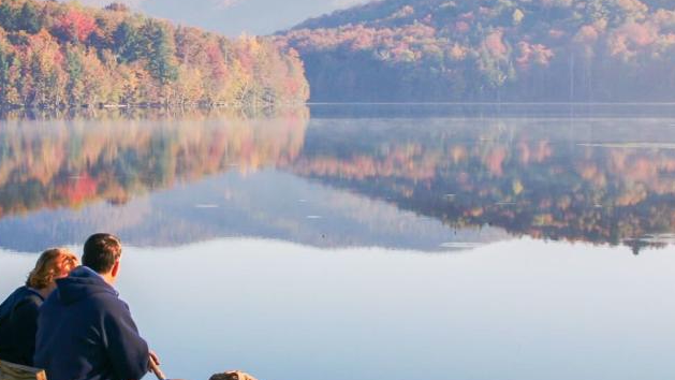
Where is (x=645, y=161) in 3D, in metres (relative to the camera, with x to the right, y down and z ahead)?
(10.01, -0.92, 41.27)

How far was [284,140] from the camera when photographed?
58.5 meters

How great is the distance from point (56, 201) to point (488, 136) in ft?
107

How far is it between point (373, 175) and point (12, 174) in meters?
10.9

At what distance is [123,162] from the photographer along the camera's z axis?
138 feet

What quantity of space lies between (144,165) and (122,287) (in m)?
23.7

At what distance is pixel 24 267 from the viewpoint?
1890 cm

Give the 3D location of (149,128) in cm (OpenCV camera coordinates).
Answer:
(-1057, -348, 6950)

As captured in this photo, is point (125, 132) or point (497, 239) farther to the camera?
point (125, 132)

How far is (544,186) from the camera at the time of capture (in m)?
34.0

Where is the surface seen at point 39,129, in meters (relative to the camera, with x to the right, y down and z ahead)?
(-15.85, -3.23, 65.26)

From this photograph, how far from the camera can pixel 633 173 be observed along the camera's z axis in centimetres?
3716

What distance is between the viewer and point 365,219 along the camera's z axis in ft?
87.2

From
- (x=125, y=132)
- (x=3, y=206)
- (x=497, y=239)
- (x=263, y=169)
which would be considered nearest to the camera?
(x=497, y=239)

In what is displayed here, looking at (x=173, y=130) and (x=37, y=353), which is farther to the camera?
(x=173, y=130)

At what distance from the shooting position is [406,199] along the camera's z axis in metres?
31.3

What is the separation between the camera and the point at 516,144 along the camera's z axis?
52.6 metres

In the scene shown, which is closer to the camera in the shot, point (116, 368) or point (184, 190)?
point (116, 368)

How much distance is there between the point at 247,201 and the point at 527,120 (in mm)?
51187

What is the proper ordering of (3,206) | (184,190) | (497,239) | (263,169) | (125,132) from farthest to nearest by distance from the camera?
(125,132) → (263,169) → (184,190) → (3,206) → (497,239)

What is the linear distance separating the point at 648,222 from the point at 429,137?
1278 inches

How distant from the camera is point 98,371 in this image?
16.7ft

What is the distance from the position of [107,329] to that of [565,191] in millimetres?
28208
